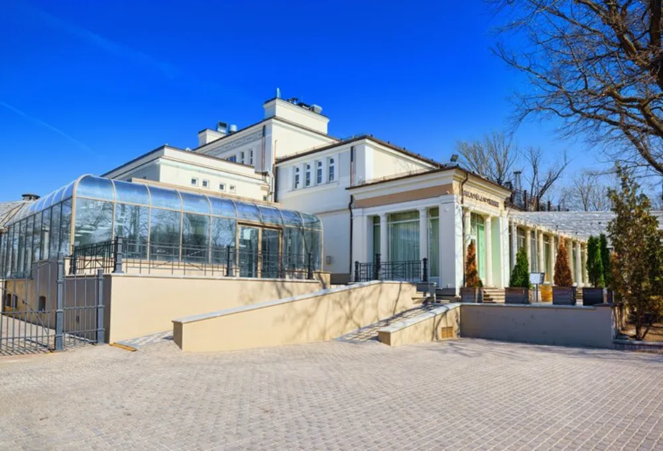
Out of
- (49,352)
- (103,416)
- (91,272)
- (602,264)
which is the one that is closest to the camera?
(103,416)

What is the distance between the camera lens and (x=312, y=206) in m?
26.2

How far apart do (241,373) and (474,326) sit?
10.3 m

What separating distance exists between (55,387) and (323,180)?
19335 millimetres

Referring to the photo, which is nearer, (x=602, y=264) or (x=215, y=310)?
(x=215, y=310)

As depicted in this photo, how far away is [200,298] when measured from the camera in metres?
14.8

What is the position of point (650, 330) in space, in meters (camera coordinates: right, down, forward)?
(9.80, 3.23, 15.52)

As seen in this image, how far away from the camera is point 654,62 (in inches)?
434

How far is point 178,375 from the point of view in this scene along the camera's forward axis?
855 centimetres

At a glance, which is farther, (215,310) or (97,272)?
(215,310)

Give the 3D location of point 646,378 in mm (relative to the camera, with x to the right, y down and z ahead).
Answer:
(5924, 2878, 9500)

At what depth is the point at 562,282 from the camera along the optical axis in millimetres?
22469

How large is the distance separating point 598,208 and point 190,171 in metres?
38.1

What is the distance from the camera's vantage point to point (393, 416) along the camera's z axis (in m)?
6.39

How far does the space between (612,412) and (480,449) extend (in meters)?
2.85

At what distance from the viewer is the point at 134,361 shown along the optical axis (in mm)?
9719

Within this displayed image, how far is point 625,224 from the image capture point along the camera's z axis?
579 inches

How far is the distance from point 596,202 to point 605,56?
3957 centimetres

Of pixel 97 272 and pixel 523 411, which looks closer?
pixel 523 411

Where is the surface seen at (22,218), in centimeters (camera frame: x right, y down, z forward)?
(-1216, -27, 1983)

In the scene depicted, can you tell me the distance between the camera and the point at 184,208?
18.5m

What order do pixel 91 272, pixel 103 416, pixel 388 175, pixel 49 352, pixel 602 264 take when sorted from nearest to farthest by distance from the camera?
pixel 103 416
pixel 49 352
pixel 91 272
pixel 602 264
pixel 388 175

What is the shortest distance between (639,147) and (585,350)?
5.86 m
